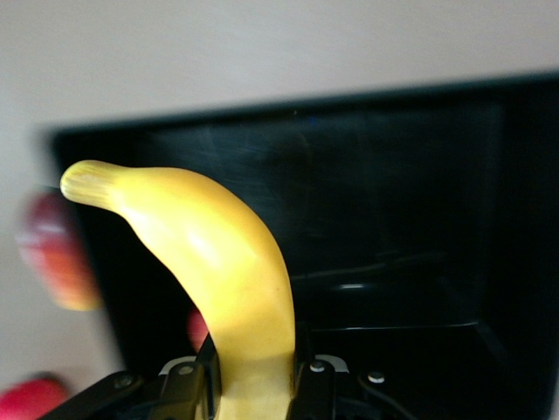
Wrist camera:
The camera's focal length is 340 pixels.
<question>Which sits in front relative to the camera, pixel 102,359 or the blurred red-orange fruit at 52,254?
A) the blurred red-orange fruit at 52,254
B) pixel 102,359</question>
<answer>A)</answer>
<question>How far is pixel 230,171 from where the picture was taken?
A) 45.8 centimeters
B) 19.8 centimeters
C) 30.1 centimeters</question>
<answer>C)</answer>
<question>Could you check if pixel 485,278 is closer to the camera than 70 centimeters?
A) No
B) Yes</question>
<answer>B)</answer>
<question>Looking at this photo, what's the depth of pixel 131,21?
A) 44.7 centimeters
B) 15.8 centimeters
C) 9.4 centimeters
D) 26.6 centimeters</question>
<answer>D)</answer>
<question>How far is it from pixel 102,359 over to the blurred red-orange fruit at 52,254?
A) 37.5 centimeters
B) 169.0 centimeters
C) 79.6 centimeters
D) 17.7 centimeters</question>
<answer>D)</answer>
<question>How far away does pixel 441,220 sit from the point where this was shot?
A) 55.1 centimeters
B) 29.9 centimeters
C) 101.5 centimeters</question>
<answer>B)</answer>
